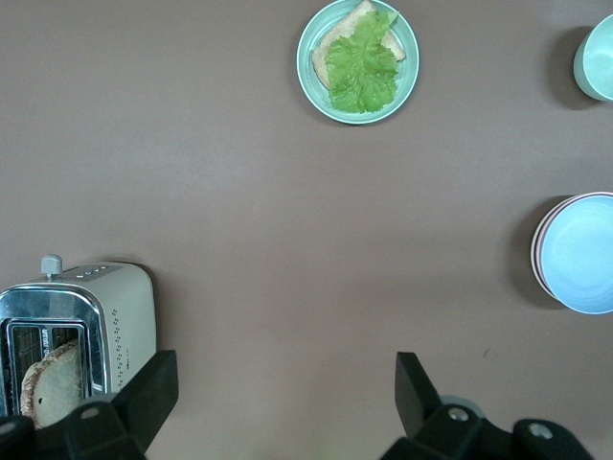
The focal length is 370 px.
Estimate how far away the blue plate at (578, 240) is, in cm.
63.2
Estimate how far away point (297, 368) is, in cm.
68.2
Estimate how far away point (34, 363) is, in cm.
51.0
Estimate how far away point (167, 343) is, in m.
0.676
